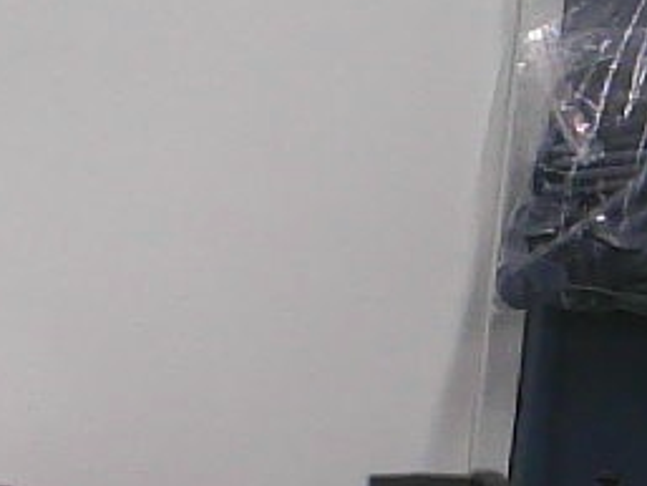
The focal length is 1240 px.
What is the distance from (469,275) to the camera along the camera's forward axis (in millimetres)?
841

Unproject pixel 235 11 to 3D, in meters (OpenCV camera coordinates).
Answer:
(-0.056, -0.147, 0.799)

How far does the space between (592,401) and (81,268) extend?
1.122 feet

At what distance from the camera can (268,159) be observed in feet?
2.686

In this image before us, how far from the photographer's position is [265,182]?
0.822 m

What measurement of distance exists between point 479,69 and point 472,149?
0.170ft

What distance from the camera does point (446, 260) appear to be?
0.839 m

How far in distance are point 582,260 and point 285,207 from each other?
0.639 ft

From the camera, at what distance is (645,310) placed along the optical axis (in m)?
0.759

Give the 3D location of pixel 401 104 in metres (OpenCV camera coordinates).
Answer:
(0.050, -0.088, 0.817)

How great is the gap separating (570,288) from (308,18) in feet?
0.767

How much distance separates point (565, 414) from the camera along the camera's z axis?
831 millimetres

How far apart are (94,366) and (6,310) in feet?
0.231

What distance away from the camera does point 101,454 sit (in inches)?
33.56

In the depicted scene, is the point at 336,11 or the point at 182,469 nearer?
the point at 336,11

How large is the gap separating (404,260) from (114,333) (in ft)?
0.654

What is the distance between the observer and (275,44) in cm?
80.4

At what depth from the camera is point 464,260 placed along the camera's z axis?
2.753 feet

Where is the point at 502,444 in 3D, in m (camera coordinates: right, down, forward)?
(0.117, 0.134, 0.851)
